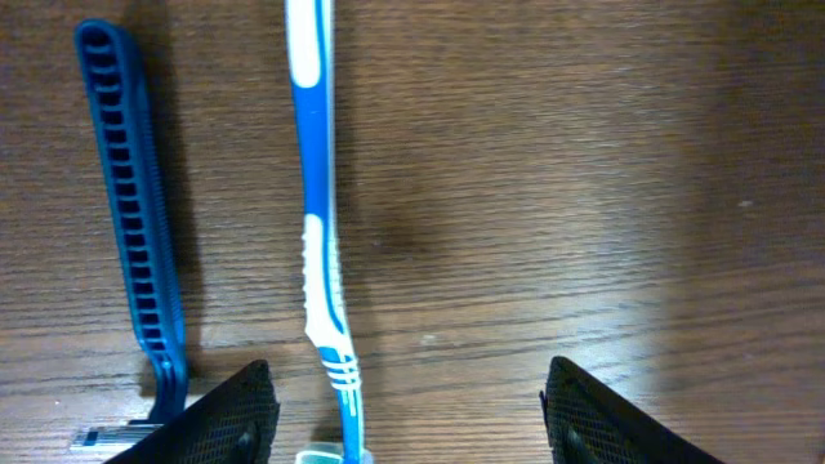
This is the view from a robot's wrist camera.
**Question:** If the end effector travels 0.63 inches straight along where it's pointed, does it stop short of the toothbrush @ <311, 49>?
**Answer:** Yep

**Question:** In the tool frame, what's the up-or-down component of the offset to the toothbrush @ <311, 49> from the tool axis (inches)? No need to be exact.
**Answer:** Looks like 3 inches up.

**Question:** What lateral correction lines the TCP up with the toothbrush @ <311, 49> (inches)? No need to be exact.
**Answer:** About 1 inch to the left, I think.

